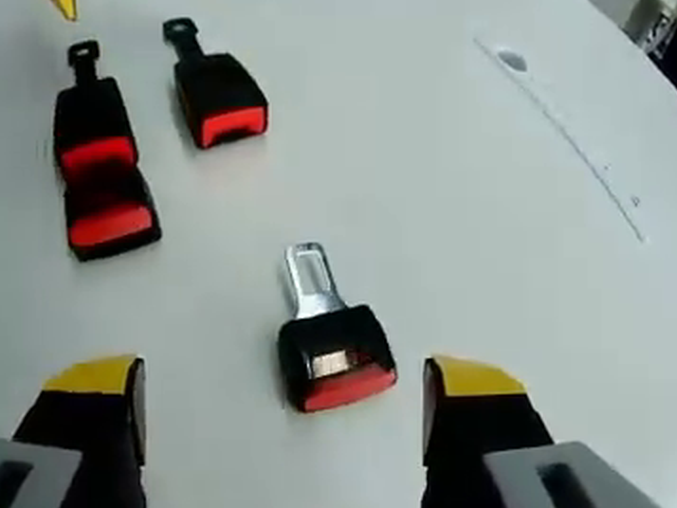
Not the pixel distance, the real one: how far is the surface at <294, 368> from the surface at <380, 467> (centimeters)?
roughly 7.5 cm

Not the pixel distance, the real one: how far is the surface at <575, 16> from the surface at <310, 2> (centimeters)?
roughly 68.0 cm

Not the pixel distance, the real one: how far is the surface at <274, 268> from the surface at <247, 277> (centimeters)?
roughly 1.6 cm

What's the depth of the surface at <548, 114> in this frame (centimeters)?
roughly 39.5 cm

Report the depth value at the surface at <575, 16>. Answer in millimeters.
roughly 661 mm

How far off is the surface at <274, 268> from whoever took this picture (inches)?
roughly 8.9 in

